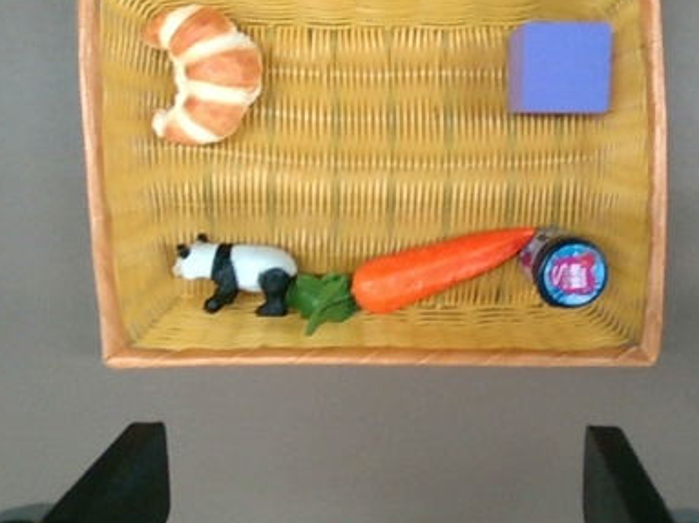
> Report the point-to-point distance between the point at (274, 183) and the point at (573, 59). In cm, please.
24.0 cm.
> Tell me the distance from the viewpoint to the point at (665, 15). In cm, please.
51.2 cm.
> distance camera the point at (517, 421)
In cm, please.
57.1 cm.
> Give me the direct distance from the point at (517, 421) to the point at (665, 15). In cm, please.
34.3 cm.
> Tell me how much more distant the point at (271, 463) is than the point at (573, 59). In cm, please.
12.7 cm.
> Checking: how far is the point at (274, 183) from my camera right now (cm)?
54.8 cm.
